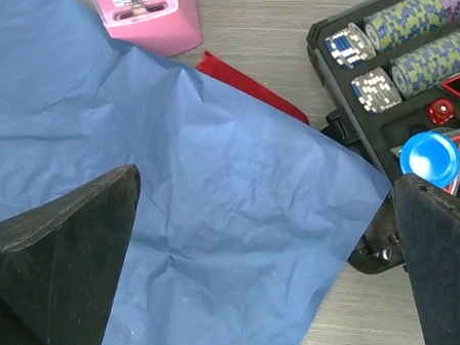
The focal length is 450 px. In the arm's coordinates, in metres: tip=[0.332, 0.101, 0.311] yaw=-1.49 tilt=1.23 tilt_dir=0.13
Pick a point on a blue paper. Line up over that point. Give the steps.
Blue paper: at (38, 105)
Where the gripper would land: (308, 251)
Offset right in the picture ≈ -0.304 m
Offset up in the picture ≈ 0.163 m
Picture right, in the arm's axes = (cos(yaw), sin(yaw)) = (cos(-1.49), sin(-1.49)) = (0.081, -0.997)
Picture up, in the arm's axes = (-sin(yaw), cos(yaw)) = (0.997, 0.081)
Move = offset right · picture right + offset up · picture up = -0.304 · (0.081, -0.997) + 0.163 · (0.997, 0.081) = (0.138, 0.316) m
New position = tip + move = (0.332, 0.101) + (0.138, 0.316) = (0.470, 0.417) m
Length of the move = √(0.138² + 0.316²) = 0.345 m
Lined up to begin with (within 0.02 m)? 0.345 ≥ 0.02, so no
